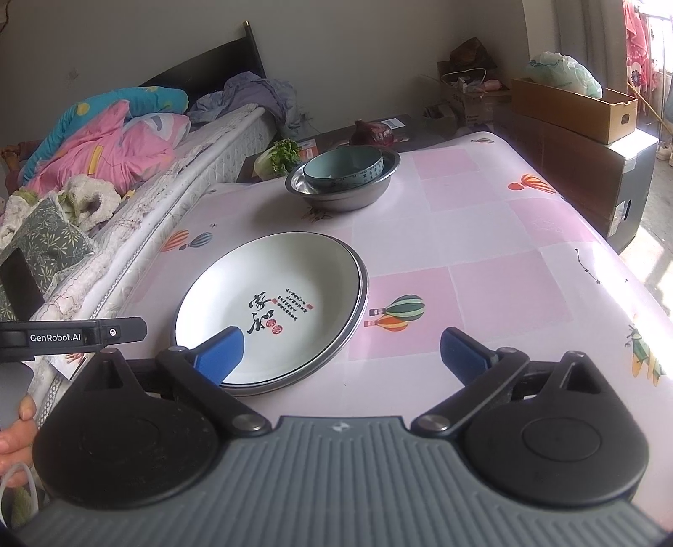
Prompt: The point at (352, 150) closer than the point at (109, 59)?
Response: Yes

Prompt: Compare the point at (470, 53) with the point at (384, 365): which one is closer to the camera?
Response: The nearer one is the point at (384, 365).

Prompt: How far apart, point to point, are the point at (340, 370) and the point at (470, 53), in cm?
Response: Roughly 180.5 centimetres.

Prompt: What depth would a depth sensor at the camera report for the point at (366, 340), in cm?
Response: 25.9 centimetres.

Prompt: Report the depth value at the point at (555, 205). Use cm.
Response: Estimated at 33.5 centimetres.

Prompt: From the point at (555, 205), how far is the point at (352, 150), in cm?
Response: Close to 30.5 centimetres.

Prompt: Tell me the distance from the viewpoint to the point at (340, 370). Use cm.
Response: The camera is 24.2 centimetres from the point at (340, 370).

